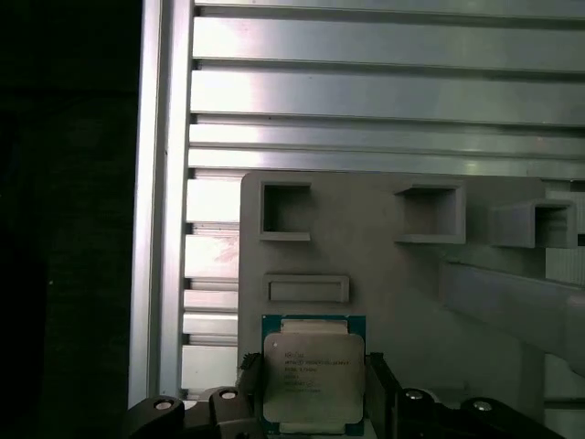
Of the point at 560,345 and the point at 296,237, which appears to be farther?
the point at 296,237

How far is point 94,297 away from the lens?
3.582 feet

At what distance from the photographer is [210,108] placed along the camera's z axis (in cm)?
26.3

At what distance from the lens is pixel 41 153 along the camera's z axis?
110.0 centimetres

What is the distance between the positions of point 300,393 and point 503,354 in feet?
0.59

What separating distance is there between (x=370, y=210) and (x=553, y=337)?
0.13m

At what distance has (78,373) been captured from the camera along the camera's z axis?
3.577ft

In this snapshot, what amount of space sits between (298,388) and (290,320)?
30 millimetres

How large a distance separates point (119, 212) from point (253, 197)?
38.46 inches

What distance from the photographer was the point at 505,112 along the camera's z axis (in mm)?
262

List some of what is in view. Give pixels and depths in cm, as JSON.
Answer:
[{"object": "grey moulded tray", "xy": [411, 293], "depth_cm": 25.4}, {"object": "slatted aluminium tabletop", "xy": [366, 91], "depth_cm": 26.2}]

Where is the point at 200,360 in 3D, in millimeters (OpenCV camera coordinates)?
(-65, 98, 259)

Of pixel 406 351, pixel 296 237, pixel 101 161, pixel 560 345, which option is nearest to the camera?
pixel 560 345

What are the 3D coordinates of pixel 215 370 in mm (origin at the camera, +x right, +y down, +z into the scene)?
(-55, 105, 259)

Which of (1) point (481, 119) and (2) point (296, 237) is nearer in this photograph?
(2) point (296, 237)

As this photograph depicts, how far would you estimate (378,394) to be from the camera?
0.416 ft

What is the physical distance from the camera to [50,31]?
1104 millimetres

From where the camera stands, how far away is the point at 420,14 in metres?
0.26
